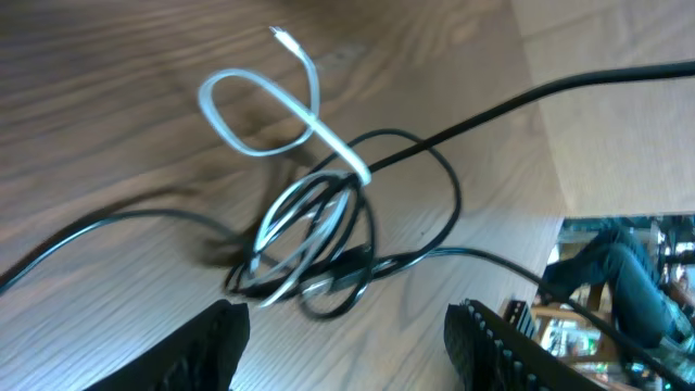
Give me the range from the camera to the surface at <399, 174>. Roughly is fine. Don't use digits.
Three hundred seventy-three millimetres.
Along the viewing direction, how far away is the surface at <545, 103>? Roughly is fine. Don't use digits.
Seven hundred four millimetres.
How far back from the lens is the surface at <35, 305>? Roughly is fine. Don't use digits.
One hundred sixty-eight millimetres.
